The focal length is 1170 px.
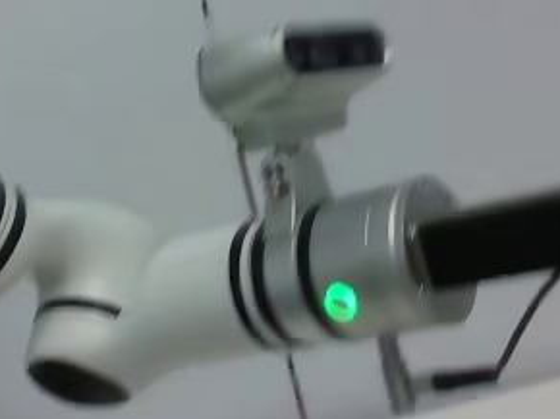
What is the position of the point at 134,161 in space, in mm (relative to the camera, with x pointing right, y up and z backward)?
(-105, 34, -834)

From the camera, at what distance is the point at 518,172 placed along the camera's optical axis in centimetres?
86.6

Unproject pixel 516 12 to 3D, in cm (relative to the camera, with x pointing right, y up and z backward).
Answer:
(17.1, 14.3, -85.0)

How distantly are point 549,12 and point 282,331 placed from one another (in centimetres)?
41.6

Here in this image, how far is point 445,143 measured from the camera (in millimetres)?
858

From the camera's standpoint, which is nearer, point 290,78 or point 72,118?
point 290,78

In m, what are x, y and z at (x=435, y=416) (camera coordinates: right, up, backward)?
(0.111, -0.148, -0.869)

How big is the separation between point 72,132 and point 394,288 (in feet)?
1.280

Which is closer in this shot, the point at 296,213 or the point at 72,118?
the point at 296,213

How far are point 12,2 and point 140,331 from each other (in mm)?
335

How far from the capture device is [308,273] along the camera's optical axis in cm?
52.4

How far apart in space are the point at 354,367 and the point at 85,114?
26.9 cm

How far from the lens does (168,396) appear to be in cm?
85.7

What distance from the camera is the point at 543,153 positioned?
867 mm

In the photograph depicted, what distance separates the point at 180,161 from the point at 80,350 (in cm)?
28.4

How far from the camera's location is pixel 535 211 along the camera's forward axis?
0.476m

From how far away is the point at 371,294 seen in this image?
1.668 feet

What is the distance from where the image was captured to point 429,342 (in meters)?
0.877

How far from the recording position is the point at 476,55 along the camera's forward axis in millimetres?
852

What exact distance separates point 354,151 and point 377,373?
164 mm
